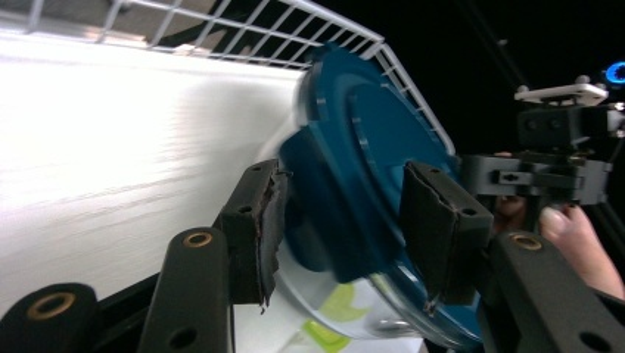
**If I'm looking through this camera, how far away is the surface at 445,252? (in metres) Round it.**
Depth: 0.07 meters.

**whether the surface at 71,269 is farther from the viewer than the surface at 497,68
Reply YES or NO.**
NO.

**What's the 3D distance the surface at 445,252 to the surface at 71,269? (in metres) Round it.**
roughly 0.28 meters

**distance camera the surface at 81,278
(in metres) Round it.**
About 0.25 meters.

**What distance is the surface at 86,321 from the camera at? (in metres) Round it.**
0.05 meters or so.

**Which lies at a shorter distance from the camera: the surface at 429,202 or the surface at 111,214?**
The closer one is the surface at 429,202.

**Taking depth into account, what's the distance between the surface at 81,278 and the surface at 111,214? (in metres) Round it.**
I'd say 0.06 meters.

